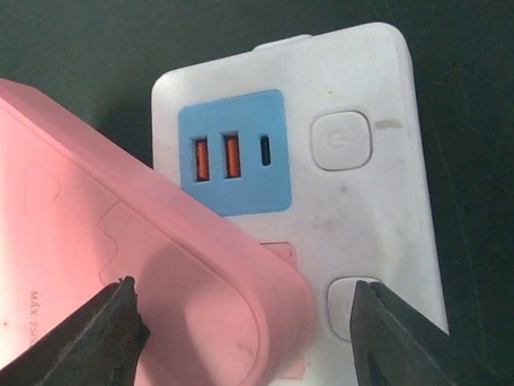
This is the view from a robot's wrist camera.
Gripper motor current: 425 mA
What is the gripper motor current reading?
425 mA

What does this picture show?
It shows a robot gripper's view of a pink plastic object in front of a white device with USB-style ports on a dark surface.

What's the distance between the gripper's fingertips and the socket seen at (379, 219) in millimeters? Roughly is fine.
roughly 38 millimeters

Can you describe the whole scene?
A white device with rounded corners lies on a dark surface, with a blue panel of ports and a rounded-square power button on its top. A pink plastic object covers part of it from the left. Two dark gripper fingers reach in from the bottom edge.

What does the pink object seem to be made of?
Smooth plastic

